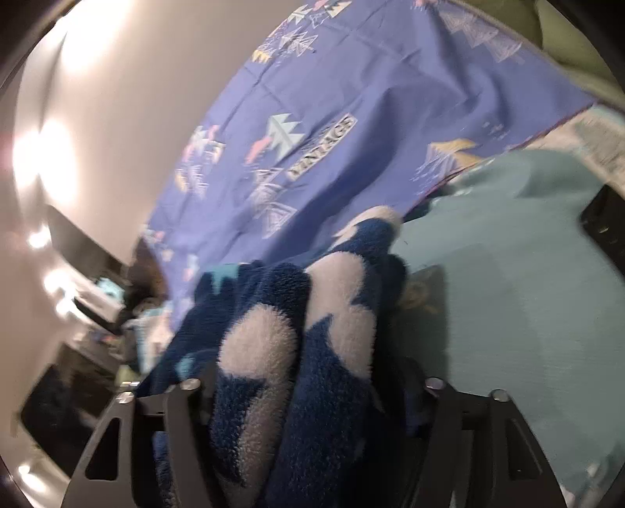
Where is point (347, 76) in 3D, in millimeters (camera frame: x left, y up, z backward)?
(-69, 391, -359)

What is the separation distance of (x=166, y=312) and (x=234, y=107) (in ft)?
3.069

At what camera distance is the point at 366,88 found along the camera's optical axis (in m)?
0.323

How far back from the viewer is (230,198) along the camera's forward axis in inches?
21.80

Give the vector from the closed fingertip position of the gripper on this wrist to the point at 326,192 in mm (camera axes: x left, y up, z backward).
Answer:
(-19, 157, -218)

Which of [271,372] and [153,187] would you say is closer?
[271,372]

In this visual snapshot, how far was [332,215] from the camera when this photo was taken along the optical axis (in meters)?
0.343

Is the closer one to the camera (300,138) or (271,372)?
(271,372)

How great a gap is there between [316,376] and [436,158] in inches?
10.30

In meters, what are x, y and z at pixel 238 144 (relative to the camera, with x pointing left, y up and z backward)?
(0.203, 0.349, -0.568)

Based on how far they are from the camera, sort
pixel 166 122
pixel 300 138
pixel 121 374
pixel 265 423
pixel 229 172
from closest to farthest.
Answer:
pixel 265 423, pixel 300 138, pixel 229 172, pixel 166 122, pixel 121 374

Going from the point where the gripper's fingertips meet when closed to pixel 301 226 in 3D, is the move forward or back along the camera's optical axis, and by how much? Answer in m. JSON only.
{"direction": "forward", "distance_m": 0.241}

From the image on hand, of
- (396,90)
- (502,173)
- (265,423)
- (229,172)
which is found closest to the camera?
(265,423)

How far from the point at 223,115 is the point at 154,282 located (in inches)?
38.75

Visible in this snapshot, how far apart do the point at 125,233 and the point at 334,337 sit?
175.0cm

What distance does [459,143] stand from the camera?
0.628 feet

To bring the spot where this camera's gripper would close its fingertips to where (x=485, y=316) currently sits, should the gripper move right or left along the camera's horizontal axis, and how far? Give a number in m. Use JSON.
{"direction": "right", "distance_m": 0.082}

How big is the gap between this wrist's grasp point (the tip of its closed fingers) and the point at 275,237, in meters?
0.290

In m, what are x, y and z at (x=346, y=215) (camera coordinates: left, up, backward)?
(-0.046, 0.080, -0.322)

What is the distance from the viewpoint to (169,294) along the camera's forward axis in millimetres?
1016

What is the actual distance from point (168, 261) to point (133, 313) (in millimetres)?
451

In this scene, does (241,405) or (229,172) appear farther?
(229,172)

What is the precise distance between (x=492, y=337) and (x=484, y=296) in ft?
0.074

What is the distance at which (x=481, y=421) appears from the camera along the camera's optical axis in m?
0.055

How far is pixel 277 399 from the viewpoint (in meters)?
0.065

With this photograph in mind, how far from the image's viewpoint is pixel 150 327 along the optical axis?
1033 mm

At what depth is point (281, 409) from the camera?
65 millimetres
